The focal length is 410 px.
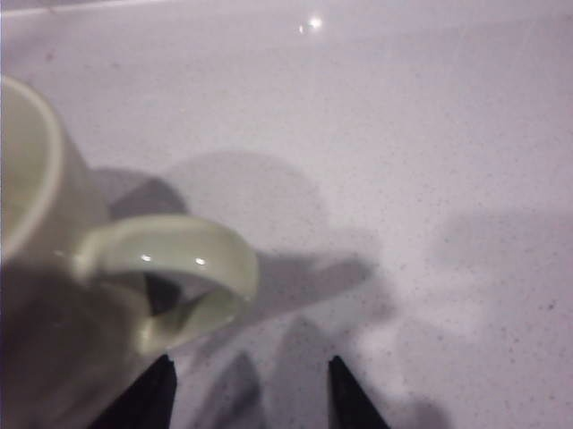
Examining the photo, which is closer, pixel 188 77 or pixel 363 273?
pixel 363 273

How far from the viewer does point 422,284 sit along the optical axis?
0.17 meters

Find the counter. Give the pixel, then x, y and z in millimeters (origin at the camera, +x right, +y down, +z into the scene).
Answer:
(431, 178), at (70, -18, 206)

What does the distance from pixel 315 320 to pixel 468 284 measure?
0.216 ft

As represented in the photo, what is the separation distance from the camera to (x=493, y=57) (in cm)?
27.1

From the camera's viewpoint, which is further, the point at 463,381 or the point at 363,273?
the point at 363,273

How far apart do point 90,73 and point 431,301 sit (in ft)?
0.80

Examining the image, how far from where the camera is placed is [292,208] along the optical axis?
19.4cm

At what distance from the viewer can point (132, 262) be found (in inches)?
3.55

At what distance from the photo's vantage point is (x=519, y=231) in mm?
185

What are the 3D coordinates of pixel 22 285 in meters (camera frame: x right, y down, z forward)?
(-0.050, 0.014, 0.077)

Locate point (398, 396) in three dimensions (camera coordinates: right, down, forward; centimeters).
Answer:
(3.7, 6.4, 14.3)

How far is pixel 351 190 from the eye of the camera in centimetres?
20.1

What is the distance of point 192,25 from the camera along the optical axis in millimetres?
299

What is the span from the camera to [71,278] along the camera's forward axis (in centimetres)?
8.7

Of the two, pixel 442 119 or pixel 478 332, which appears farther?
pixel 442 119

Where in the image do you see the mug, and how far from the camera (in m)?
(54, 268), 0.082 m

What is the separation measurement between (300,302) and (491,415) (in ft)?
0.25

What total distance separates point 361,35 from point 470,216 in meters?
0.17
